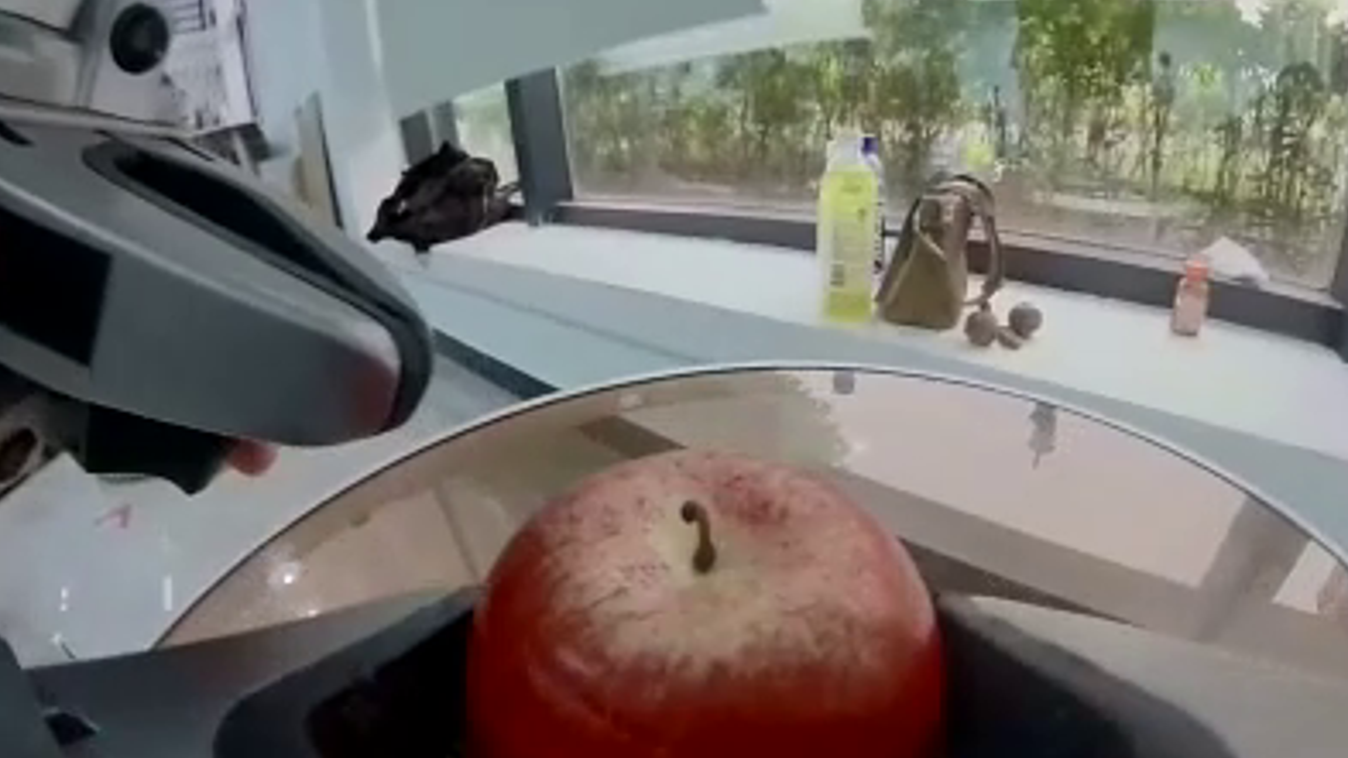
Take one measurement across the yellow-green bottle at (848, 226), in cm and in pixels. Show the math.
True span ≈ 24.6 cm
Edges: (848, 135), (848, 320)
Apparent span = 320 - 135 = 185 px
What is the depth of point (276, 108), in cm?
272.4
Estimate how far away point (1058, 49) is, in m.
0.69
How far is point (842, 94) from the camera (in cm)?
97.5
